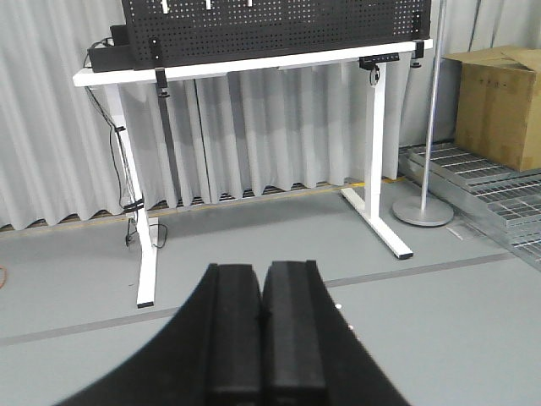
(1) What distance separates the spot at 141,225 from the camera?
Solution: 173.1 centimetres
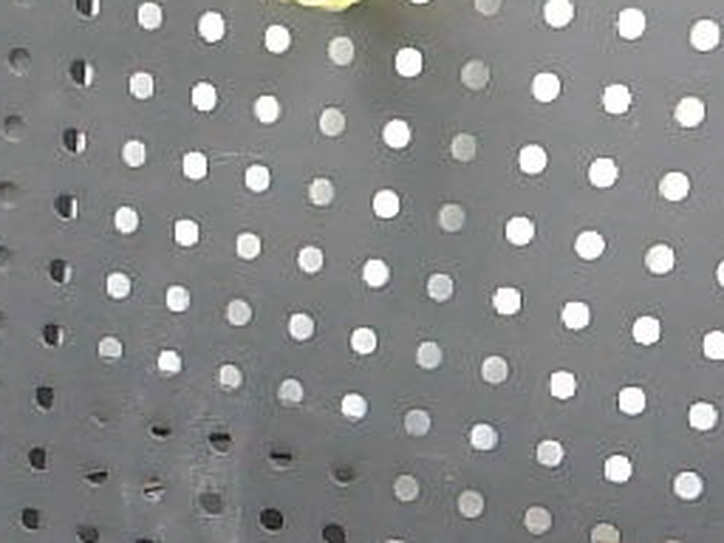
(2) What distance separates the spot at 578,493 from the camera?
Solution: 31.8 centimetres
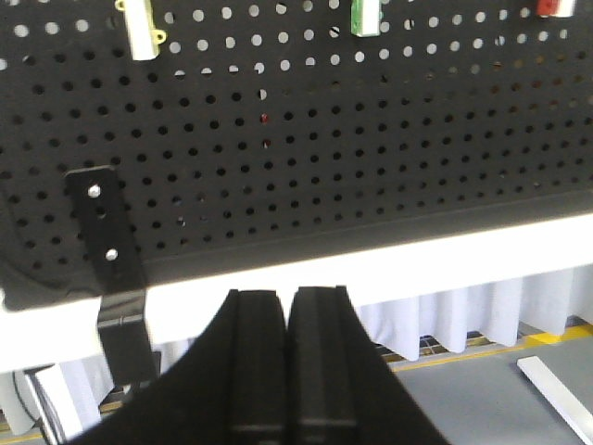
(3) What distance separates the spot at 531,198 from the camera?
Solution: 36.7 centimetres
